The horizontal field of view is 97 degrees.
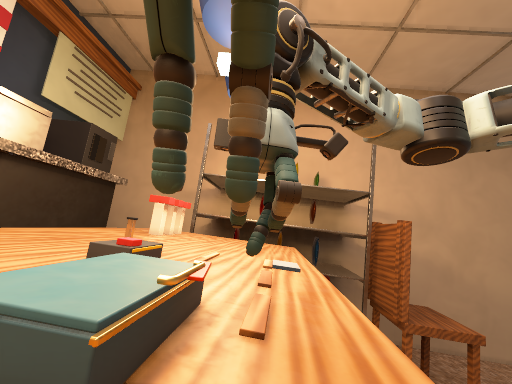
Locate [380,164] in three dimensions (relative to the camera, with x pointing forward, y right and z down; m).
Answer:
(2.724, 1.490, -0.329)

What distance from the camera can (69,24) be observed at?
209.6 cm

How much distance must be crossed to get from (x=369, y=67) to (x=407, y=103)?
9.119 ft

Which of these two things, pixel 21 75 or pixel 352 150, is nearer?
pixel 21 75

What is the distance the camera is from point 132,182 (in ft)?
9.64

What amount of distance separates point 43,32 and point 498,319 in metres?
5.24

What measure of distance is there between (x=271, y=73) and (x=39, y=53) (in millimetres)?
2981

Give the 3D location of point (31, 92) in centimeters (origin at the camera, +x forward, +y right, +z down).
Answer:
(200.6, -197.9, -87.7)

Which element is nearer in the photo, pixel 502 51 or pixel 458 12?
pixel 458 12

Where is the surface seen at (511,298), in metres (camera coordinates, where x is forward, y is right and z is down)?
(2.399, 2.693, 1.122)

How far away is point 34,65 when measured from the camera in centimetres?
200.4

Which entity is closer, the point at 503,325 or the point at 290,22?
the point at 290,22

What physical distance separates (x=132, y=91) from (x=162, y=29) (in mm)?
3591

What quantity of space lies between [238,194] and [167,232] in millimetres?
1412

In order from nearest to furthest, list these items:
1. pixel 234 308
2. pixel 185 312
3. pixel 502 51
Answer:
pixel 185 312
pixel 234 308
pixel 502 51

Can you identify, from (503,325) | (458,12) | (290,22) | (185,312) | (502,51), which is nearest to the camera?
(290,22)

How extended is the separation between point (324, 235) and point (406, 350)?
4.285 feet

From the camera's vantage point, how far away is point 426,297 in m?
2.46

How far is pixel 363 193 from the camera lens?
6.581 ft

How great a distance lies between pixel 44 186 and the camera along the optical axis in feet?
4.04

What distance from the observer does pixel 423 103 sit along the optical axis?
363 mm

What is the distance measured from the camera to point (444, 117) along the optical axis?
34.2 cm

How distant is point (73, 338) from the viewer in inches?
5.32
